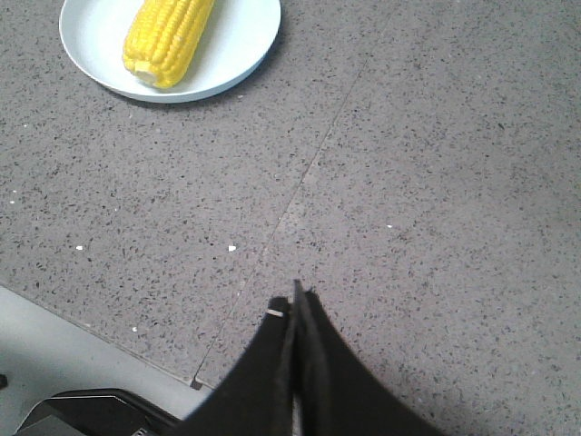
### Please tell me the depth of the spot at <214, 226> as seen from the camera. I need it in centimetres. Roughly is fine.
32

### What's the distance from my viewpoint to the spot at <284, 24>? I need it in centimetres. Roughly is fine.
41

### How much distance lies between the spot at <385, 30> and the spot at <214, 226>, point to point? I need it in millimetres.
243

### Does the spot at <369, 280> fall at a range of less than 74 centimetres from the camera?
Yes

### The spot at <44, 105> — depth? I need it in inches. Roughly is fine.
14

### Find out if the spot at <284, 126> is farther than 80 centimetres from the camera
No

